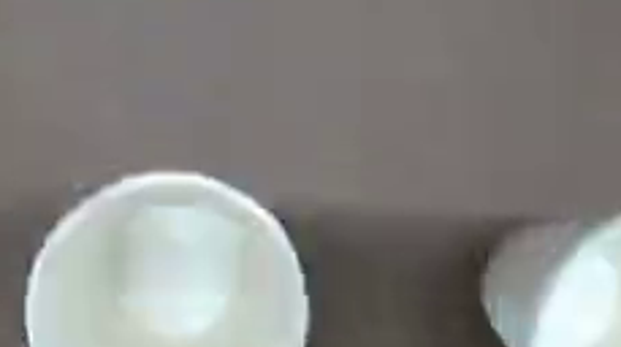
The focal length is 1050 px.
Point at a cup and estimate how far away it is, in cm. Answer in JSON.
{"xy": [166, 294], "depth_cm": 39.9}
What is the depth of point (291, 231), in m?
0.399
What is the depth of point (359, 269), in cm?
40.0
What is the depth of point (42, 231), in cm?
39.9
